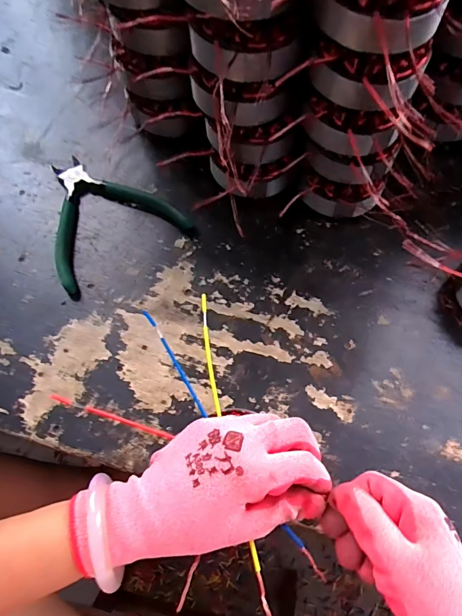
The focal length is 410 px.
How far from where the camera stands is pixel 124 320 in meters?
0.380

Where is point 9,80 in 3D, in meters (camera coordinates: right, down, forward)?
(-0.239, -0.242, 0.509)

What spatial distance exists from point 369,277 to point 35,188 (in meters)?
0.344

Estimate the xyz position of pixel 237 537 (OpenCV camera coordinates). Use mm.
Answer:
(4, 142, 234)

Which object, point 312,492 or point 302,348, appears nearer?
point 312,492

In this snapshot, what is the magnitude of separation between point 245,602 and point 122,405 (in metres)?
0.632

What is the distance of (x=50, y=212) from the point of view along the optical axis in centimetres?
43.6

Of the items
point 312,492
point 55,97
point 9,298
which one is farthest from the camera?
point 55,97

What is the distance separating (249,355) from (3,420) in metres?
0.207

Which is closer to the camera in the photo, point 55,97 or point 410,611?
point 410,611

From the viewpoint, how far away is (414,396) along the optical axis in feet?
1.104

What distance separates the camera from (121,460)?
31.9cm

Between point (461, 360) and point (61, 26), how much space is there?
0.577 meters

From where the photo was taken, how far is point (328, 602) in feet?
2.334

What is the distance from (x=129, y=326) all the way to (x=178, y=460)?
16.0cm

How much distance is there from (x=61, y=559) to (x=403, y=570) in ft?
0.645

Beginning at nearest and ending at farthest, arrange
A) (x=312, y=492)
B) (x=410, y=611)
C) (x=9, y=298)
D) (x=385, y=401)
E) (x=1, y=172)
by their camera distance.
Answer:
1. (x=410, y=611)
2. (x=312, y=492)
3. (x=385, y=401)
4. (x=9, y=298)
5. (x=1, y=172)

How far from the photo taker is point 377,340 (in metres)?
0.366

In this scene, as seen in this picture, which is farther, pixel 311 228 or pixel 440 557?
pixel 311 228

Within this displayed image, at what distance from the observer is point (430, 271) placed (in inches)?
15.50

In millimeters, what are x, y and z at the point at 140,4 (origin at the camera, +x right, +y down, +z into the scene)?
(-67, -228, 359)

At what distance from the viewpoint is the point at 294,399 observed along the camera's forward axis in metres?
0.341

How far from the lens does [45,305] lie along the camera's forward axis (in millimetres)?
385
